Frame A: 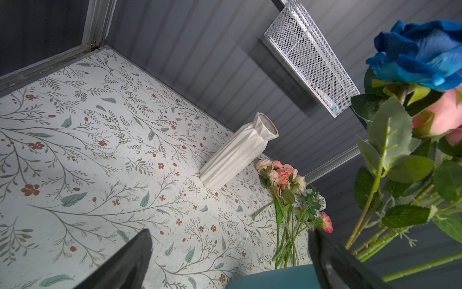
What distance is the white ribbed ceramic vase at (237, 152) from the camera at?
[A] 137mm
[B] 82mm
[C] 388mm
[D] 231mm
[C]
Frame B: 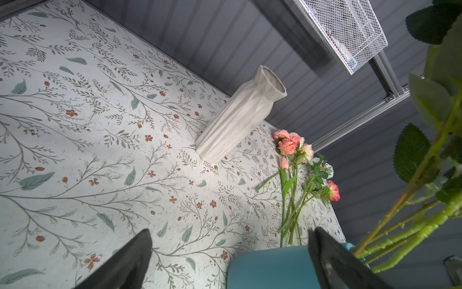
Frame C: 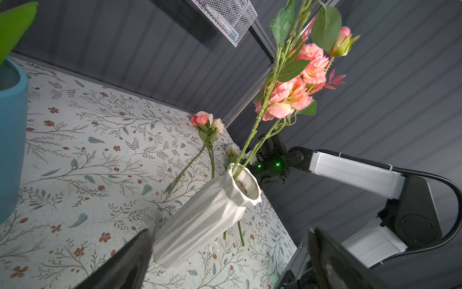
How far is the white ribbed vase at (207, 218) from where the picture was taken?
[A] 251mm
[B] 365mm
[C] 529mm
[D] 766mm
[A]
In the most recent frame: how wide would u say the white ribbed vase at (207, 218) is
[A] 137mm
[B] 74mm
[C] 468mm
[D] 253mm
[B]
